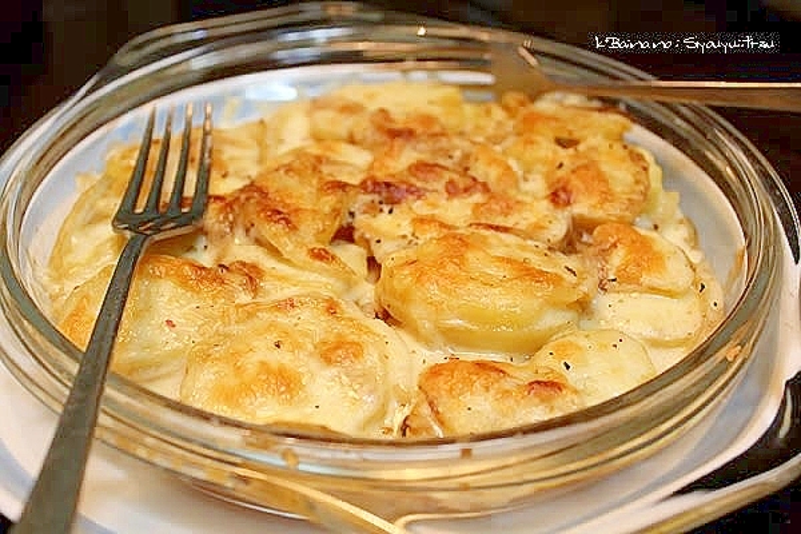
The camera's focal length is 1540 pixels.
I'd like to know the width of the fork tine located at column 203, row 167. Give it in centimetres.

0.3 centimetres

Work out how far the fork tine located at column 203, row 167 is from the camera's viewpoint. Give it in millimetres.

448 millimetres

